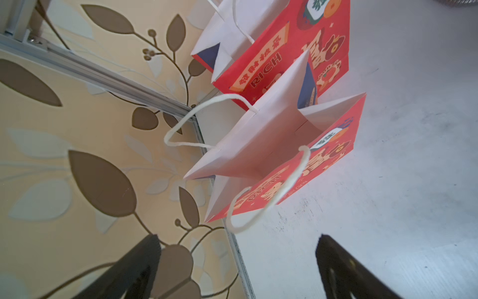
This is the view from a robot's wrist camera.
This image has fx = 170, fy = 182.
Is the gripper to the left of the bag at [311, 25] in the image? Yes
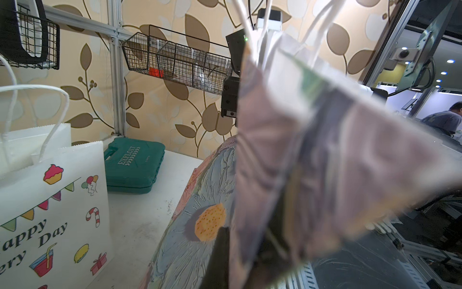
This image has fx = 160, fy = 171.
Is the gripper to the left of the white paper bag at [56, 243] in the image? No
